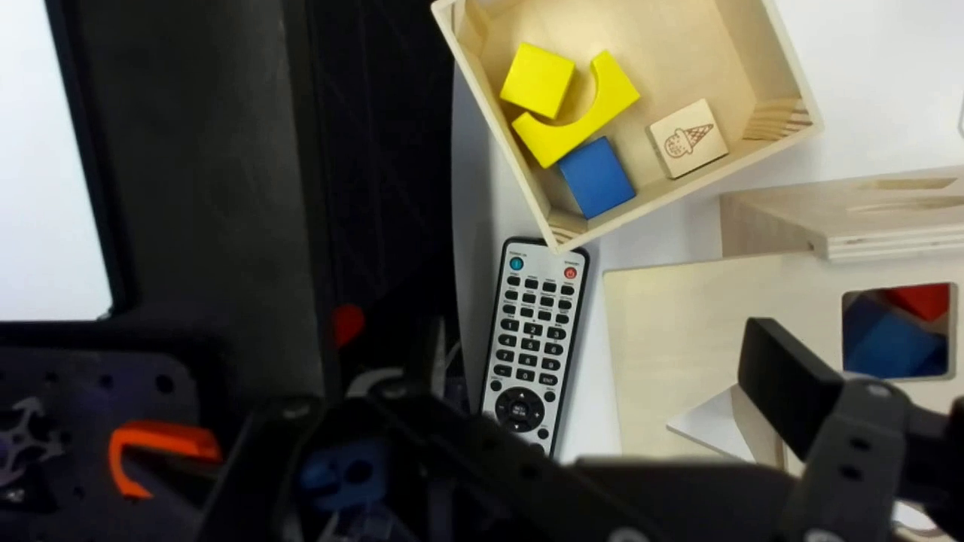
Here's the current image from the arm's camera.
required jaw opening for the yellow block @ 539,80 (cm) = 3.2
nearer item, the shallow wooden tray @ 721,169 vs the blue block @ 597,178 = shallow wooden tray
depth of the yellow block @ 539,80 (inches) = 11.2
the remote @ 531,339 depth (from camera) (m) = 0.328
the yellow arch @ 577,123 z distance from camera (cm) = 28.9
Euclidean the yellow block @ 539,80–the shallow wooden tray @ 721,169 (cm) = 10.0
